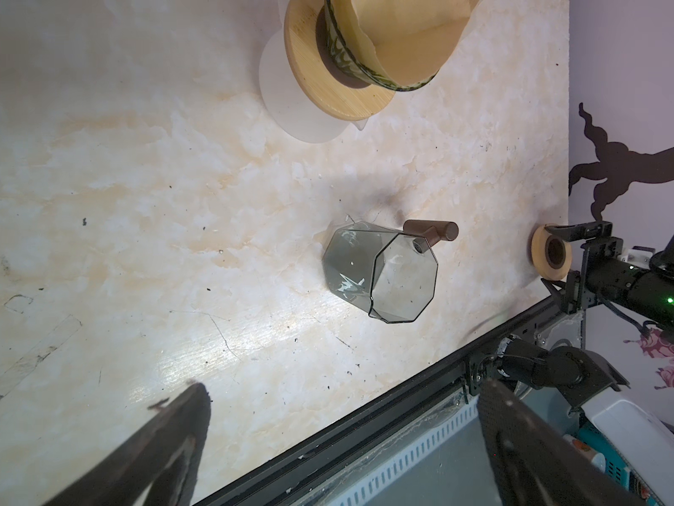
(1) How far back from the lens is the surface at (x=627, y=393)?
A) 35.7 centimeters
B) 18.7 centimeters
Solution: A
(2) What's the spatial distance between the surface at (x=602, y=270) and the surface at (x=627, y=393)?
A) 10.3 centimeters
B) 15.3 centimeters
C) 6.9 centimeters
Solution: B
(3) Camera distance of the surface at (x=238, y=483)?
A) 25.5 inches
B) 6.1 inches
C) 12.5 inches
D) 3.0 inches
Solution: C
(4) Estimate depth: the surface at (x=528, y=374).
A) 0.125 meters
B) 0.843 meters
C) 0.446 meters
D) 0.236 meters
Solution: C
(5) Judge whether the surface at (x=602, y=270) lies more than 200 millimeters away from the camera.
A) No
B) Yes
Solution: B
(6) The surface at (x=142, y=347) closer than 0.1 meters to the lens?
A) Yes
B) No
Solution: B
